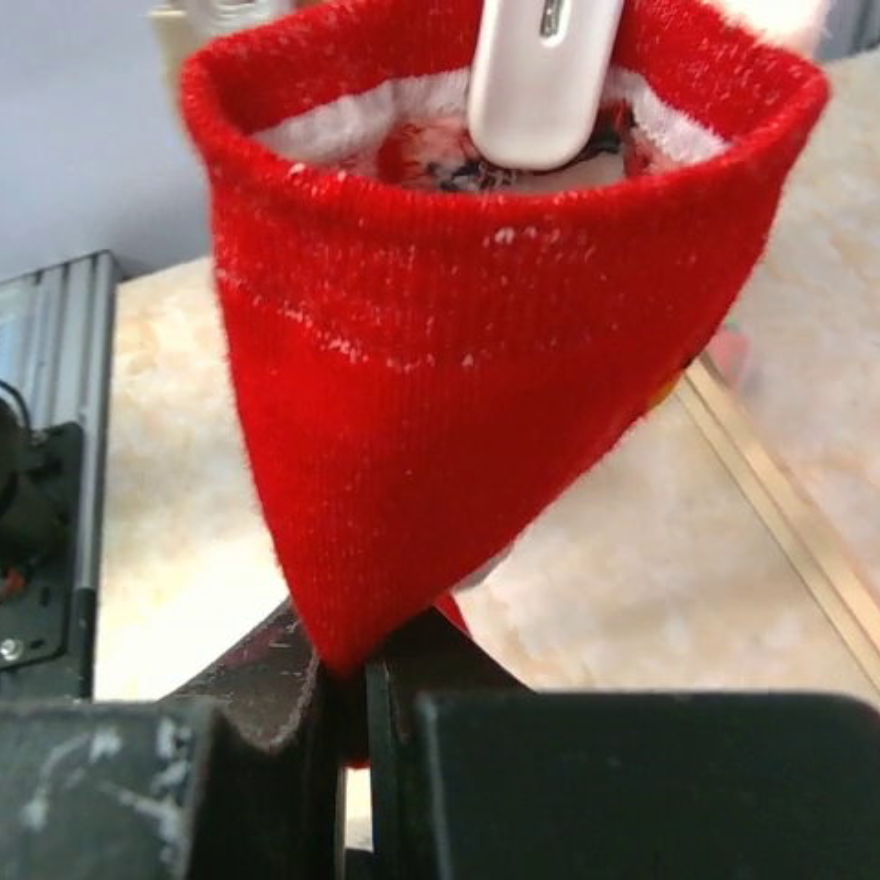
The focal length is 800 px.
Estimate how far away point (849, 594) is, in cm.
42.5
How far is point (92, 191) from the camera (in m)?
0.72
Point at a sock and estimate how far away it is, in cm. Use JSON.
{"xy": [470, 319], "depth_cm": 5.9}
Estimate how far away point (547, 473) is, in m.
0.08
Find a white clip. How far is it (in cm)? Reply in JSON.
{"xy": [545, 37], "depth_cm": 8.5}
